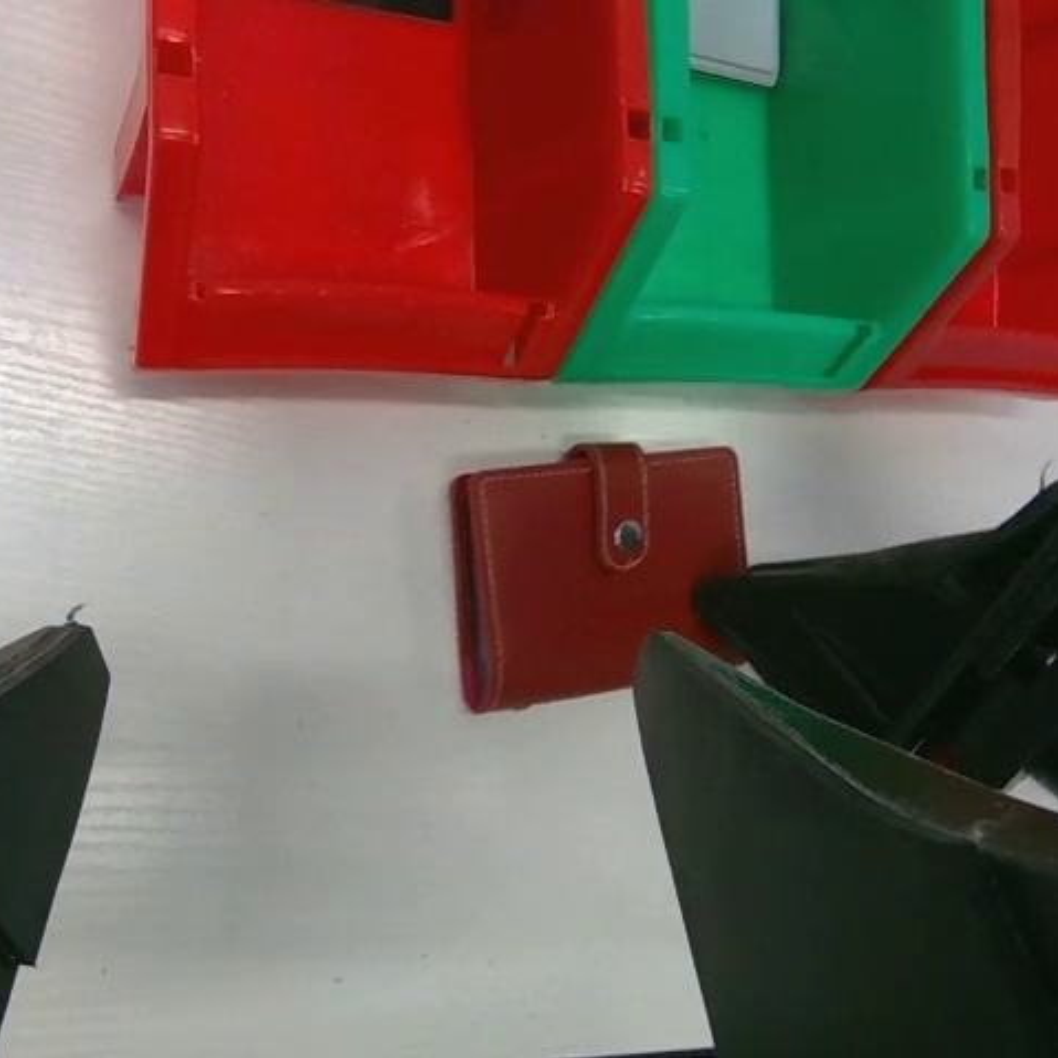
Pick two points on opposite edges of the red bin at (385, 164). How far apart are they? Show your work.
Real span ≈ 13.2 cm
Opposite edges: (120, 189), (648, 189)
Apparent span = 648 - 120 = 528 px
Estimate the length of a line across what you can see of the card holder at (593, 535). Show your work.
Real span ≈ 7.7 cm
Opposite edges: (586, 447), (611, 689)
Apparent span = √((611 - 586)² + (689 - 447)²) = 243 px
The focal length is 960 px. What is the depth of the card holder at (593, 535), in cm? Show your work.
Depth = focal length · real span / apparent span = 960 · 7.7 / 243 = 30.4 cm
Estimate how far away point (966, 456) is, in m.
0.389
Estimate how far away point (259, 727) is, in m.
0.279
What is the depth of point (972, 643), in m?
0.235
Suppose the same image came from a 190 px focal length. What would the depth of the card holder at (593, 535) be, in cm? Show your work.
Depth = focal length · real span / apparent span = 190 · 7.7 / 243 = 6.0 cm
